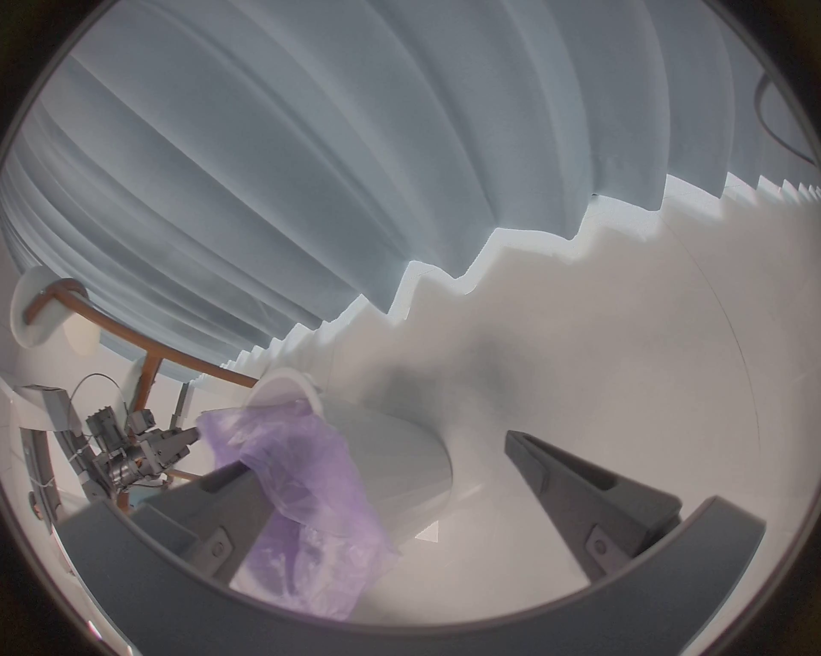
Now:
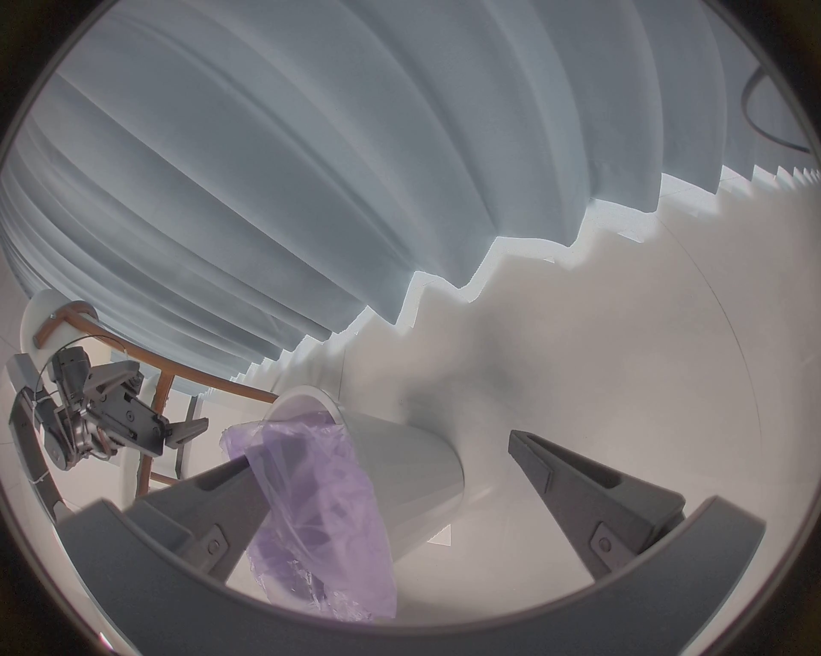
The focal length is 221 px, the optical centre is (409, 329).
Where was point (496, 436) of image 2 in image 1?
[487, 434]
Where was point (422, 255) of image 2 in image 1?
[419, 244]
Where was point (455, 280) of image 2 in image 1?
[452, 270]
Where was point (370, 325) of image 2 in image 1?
[363, 314]
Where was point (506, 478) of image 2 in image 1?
[496, 477]
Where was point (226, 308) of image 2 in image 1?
[216, 292]
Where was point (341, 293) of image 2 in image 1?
[334, 280]
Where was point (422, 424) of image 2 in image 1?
[411, 418]
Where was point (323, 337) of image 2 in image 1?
[314, 326]
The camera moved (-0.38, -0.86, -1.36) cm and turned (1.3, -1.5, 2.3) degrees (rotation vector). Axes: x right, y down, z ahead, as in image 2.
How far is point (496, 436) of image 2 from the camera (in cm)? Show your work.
Same point in image 1: (487, 434)
Lens distortion: too large to triangulate
Depth ≈ 29.6 cm
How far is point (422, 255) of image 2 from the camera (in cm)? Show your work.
Same point in image 1: (419, 244)
Lens distortion: small
Without the rotation = (419, 244) rotated by (-1.3, 1.5, -2.3) degrees = (421, 249)
Parallax in y = 249 − 255 = -6 px, too small to triangulate
Depth ≈ 40.8 cm
